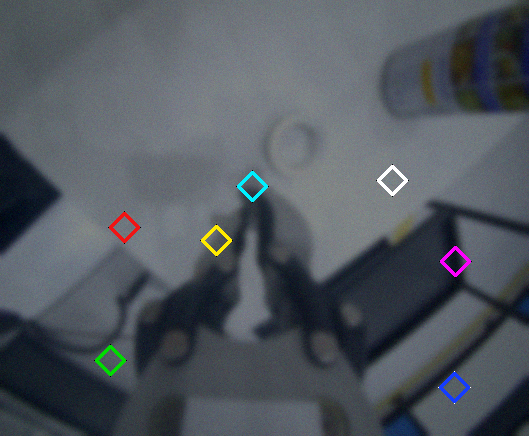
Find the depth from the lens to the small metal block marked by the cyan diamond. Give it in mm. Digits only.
118
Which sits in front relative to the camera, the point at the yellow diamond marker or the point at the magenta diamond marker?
point at the yellow diamond marker
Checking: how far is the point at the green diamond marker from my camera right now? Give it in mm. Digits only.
813
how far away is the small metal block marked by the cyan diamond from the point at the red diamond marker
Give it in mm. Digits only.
126
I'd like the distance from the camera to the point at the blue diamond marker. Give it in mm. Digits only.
1496
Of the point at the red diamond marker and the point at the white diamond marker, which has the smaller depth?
point at the red diamond marker
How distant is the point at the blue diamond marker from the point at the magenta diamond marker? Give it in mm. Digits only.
1965
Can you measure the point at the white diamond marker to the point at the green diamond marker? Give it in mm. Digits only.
1202
